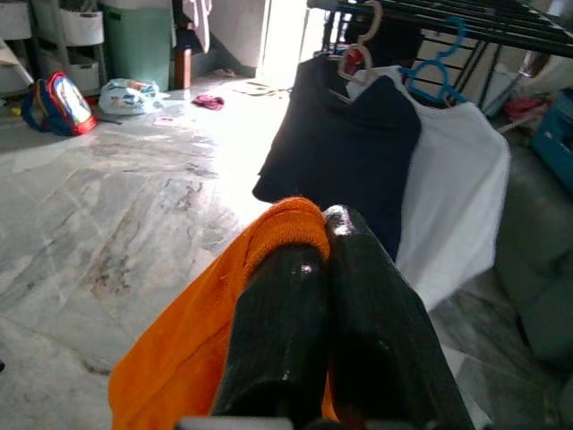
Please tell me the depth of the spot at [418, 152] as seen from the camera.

The spot at [418, 152] sits about 667 millimeters away.

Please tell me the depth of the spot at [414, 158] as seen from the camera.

The spot at [414, 158] sits about 670 millimeters away.

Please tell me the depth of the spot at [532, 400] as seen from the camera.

The spot at [532, 400] sits about 997 millimeters away.

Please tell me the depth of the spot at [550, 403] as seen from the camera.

The spot at [550, 403] sits about 998 millimeters away.

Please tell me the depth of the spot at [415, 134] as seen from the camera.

The spot at [415, 134] sits about 610 millimeters away.

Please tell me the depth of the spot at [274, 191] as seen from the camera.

The spot at [274, 191] sits about 934 millimeters away.

